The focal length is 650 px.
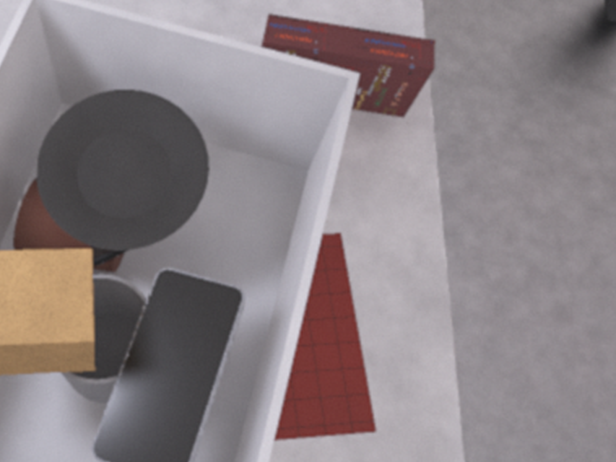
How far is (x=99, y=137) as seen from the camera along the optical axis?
558 millimetres

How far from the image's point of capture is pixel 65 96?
680mm

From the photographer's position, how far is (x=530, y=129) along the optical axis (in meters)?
2.02

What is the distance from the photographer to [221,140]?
70.1 centimetres

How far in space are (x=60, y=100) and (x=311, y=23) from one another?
0.28 meters

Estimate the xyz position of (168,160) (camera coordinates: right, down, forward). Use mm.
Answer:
(-124, -63, 562)

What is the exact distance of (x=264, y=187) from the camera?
703mm

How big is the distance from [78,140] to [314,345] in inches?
11.85

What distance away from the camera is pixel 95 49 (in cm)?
59.8

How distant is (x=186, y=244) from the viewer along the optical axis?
659 mm

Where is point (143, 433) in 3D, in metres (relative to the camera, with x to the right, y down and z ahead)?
(-0.121, 0.150, 0.461)

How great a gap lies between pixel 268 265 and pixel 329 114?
0.16 m

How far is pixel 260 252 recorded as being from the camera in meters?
0.67
